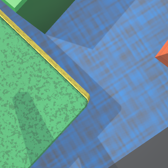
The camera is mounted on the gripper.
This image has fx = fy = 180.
Q1. Suppose you drive the end effector forward by 3cm. Would you still come up short of the sponge at (13, 85)? (Y/N)
A1. N

Q2. The sponge at (13, 85) sideways from the fingers: how far?
A2. left: 4.6cm

